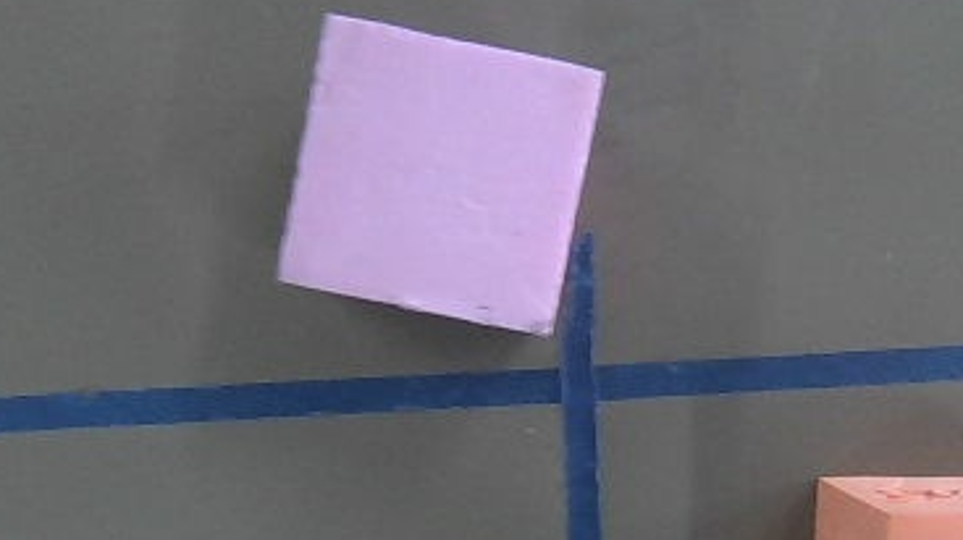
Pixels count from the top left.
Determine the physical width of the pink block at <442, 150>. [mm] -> 60 millimeters
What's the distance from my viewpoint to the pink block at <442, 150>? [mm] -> 265 millimeters
